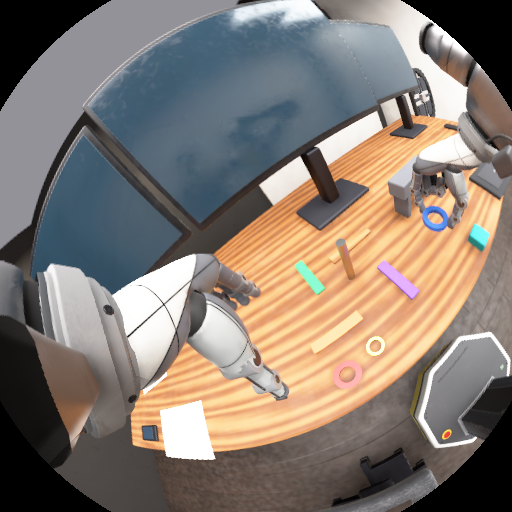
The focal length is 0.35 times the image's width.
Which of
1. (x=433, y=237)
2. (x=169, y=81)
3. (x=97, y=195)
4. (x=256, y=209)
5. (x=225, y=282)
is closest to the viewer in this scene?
(x=225, y=282)

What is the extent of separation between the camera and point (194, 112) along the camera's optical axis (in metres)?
0.335

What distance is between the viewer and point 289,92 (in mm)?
357

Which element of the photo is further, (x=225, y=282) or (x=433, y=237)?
(x=433, y=237)

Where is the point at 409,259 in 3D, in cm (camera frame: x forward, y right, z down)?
(33.5, 39.4, 0.9)

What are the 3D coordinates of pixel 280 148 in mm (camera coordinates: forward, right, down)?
(454, 72, -318)

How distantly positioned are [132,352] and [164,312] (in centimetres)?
2.1

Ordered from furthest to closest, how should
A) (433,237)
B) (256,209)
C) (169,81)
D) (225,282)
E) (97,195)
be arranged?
(256,209) > (97,195) > (433,237) > (169,81) > (225,282)

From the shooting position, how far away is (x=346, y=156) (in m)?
0.802

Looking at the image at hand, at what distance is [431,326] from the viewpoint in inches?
8.61

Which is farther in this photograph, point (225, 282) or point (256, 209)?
point (256, 209)

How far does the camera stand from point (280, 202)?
0.876m

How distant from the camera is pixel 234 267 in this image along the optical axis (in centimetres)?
75.5

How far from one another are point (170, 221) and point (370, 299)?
2.050 ft

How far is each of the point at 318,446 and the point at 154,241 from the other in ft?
4.468

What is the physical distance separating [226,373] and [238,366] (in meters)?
0.014

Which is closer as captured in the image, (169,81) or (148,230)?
(169,81)

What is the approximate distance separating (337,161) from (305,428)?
1.125m

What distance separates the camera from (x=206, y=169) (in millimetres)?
432

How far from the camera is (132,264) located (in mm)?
552

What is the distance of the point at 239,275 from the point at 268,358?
0.352 m

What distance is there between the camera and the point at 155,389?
54.0 cm

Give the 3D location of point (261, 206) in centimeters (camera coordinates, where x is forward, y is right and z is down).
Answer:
(209.7, 6.7, -60.2)
